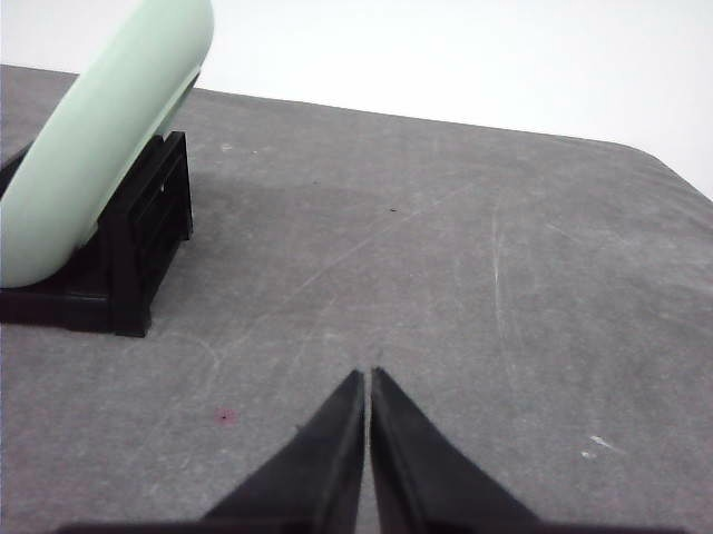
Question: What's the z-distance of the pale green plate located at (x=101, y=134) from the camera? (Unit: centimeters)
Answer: 20.1 centimeters

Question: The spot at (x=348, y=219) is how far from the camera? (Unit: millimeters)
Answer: 428 millimeters

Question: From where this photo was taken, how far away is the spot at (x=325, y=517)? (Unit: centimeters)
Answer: 7.2 centimeters

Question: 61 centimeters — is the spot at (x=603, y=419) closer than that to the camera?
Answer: Yes

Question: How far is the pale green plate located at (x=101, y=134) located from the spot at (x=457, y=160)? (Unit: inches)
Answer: 17.1 inches

